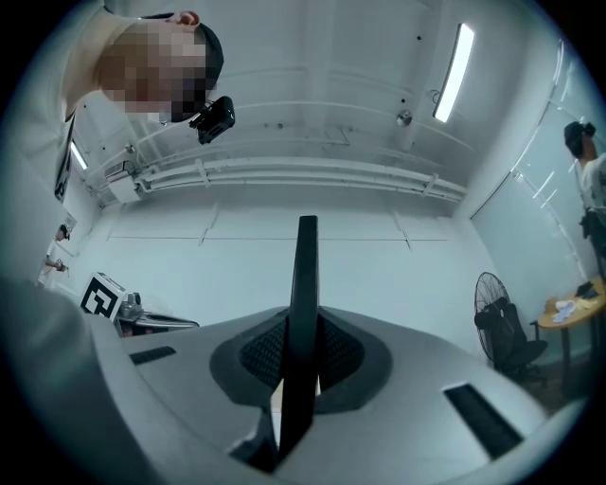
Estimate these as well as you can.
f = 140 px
Tell me the distance between the surface at (418,245) and the surface at (410,171). Give it in feet. Answer: Roughly 2.9 ft.
What distance is the surface at (272,267) from the camera at? Give it in feet. Answer: Roughly 4.2 ft.
What's the depth to the surface at (411,132)? Give it in feet. Answer: Roughly 5.0 ft.
Quick one: the surface at (414,315) or the surface at (195,157), which is farther out from the camera? Answer: The surface at (195,157).
